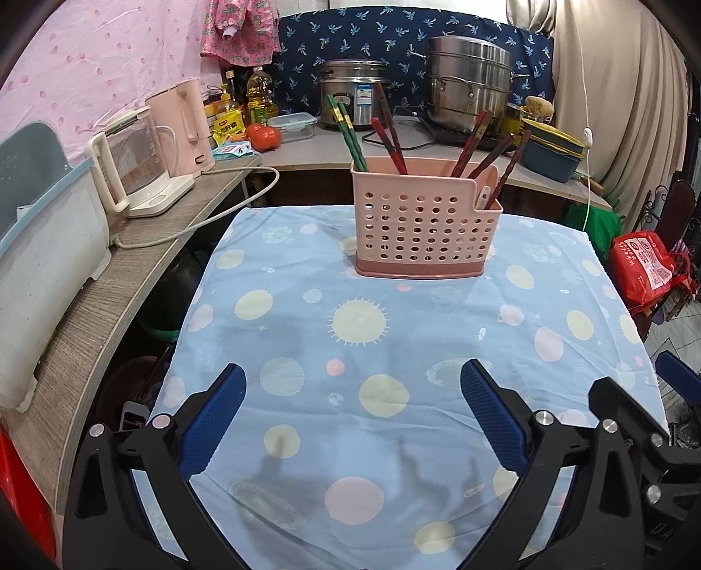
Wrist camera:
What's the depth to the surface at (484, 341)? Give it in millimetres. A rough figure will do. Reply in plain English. The depth is 276 mm.
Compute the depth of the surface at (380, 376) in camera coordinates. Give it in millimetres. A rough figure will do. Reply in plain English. It's 258 mm away.
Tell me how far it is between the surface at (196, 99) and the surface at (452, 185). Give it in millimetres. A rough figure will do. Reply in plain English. Approximately 531 mm.
